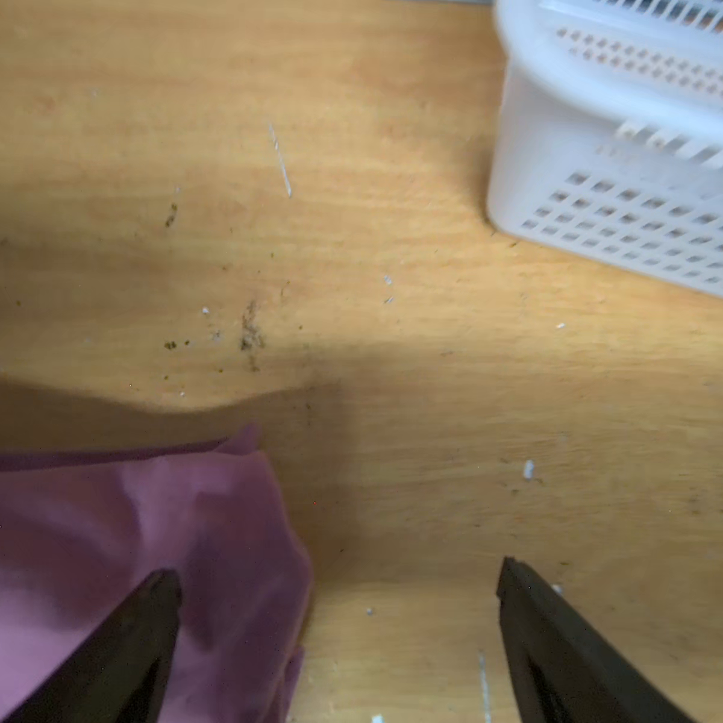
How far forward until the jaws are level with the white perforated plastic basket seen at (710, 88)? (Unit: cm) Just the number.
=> 26.4
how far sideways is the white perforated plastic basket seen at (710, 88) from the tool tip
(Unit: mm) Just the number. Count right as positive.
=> 261
